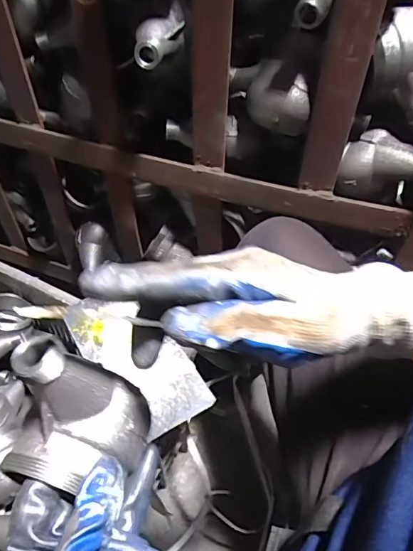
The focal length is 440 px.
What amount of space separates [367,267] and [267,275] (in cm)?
9.3

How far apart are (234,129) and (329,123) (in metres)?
0.11

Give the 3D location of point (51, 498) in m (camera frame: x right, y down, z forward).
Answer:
(-0.089, 0.128, 0.245)

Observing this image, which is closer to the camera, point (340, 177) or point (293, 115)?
point (293, 115)

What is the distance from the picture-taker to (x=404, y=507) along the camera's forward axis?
0.20 metres

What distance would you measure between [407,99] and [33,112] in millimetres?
454

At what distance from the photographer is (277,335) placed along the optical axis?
0.740 feet

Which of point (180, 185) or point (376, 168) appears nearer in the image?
point (376, 168)

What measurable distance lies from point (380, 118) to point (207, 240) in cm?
27.8

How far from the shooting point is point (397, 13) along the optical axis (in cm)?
42.2

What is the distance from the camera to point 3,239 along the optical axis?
899 mm

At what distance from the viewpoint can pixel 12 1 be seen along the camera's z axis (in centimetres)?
49.1

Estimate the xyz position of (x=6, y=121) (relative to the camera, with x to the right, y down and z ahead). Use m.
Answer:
(-0.279, -0.214, 0.609)

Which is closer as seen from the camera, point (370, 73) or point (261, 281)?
point (261, 281)

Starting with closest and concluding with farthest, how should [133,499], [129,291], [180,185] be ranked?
[129,291] < [133,499] < [180,185]

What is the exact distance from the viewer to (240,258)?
9.42 inches

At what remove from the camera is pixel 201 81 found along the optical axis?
465 millimetres

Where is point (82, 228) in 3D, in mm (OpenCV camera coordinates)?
(-207, -78, 728)

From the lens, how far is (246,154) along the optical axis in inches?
20.71

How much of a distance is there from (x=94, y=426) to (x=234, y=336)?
112 mm

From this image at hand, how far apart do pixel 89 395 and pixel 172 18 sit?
0.36m

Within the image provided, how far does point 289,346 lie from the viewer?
8.96 inches

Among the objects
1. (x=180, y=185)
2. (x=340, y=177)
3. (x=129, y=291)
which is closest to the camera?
(x=129, y=291)
